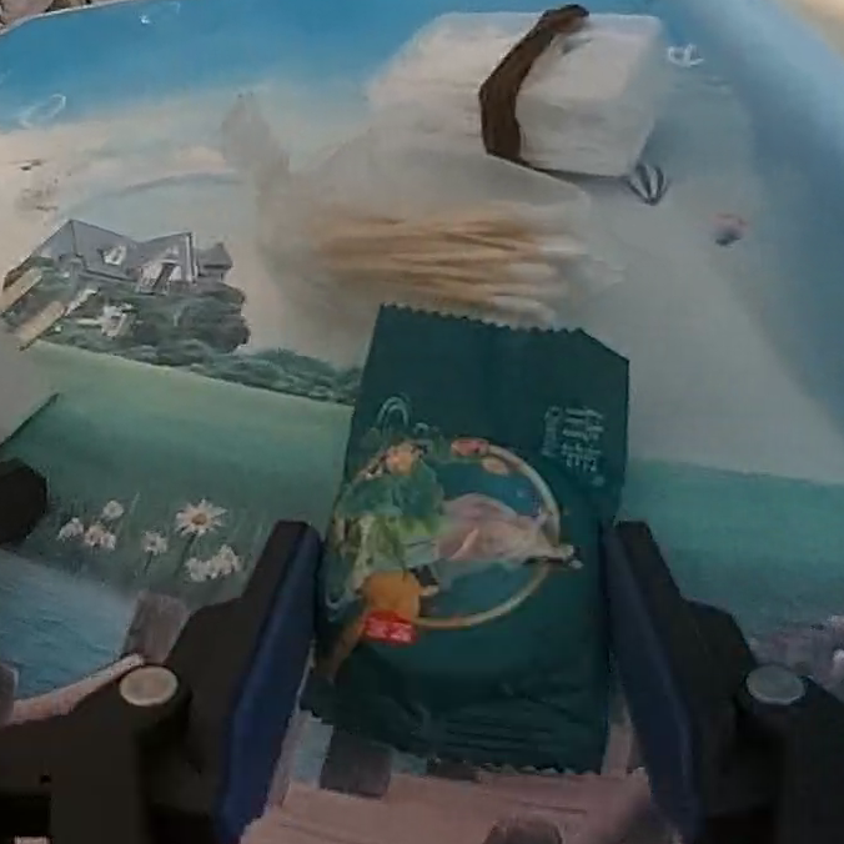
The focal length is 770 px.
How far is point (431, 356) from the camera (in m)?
0.127
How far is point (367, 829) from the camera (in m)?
0.111
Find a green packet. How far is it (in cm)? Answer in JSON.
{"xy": [460, 581], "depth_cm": 10.2}
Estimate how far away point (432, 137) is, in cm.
21.1
